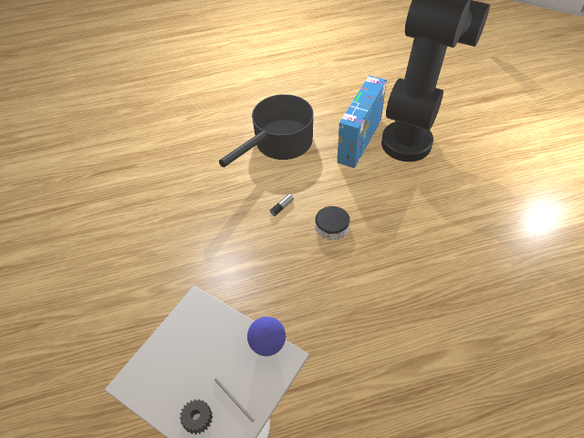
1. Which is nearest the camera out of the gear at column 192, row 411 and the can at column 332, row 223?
Looks like the gear.
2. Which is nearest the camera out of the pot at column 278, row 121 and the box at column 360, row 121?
Looks like the box.
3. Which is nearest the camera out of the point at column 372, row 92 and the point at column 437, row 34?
Looks like the point at column 437, row 34.
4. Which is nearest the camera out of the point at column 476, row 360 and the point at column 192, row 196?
Looks like the point at column 476, row 360.
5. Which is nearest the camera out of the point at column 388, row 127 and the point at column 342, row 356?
Looks like the point at column 342, row 356.
